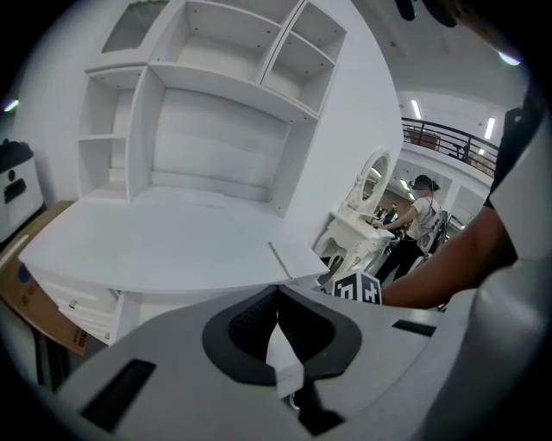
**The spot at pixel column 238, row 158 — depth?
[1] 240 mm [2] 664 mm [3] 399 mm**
2

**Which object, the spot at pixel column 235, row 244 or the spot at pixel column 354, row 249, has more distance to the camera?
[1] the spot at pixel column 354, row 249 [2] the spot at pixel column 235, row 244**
1

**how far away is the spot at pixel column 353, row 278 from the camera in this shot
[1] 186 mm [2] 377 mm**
1

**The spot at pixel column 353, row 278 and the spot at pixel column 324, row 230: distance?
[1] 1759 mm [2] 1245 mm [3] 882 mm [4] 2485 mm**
2

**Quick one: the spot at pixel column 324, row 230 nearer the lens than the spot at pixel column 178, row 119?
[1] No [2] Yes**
1

